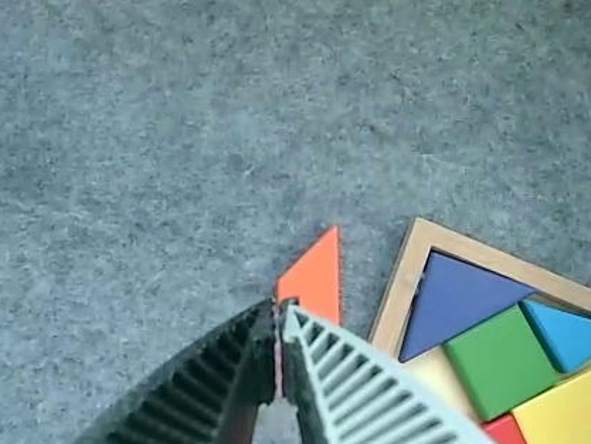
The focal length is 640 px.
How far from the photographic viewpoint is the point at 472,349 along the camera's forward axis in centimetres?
26.0

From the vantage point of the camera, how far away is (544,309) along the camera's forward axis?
0.267 m

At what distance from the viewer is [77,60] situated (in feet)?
0.914

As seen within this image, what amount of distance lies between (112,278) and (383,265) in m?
0.112

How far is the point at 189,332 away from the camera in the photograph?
0.260 meters

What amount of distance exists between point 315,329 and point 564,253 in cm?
19.8

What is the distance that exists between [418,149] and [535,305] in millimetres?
83

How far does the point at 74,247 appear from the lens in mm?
262

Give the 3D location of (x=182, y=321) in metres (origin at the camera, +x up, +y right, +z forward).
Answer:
(-0.040, -0.046, 0.260)

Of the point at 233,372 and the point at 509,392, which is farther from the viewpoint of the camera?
the point at 509,392

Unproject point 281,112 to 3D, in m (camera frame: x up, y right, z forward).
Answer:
(0.048, -0.006, 0.282)

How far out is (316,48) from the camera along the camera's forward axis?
292mm

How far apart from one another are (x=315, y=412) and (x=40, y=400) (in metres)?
0.181

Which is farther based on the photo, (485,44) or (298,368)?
(485,44)

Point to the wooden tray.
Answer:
(394,287)

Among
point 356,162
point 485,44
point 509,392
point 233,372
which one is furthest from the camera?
point 485,44

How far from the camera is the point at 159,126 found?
0.276 meters

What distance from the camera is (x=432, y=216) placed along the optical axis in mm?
281
